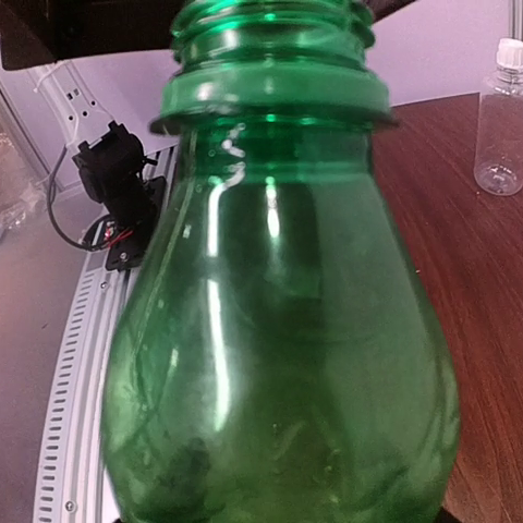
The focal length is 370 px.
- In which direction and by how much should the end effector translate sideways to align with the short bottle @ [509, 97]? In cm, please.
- 23.5 cm right.
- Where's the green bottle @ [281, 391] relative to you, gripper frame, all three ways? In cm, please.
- 0.1 cm left; 5.3 cm up; 2.7 cm back.
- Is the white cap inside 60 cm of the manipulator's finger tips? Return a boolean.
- True
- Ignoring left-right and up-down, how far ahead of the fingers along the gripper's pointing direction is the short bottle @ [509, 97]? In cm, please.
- 28.5 cm.
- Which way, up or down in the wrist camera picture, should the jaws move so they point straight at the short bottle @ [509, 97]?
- Up.
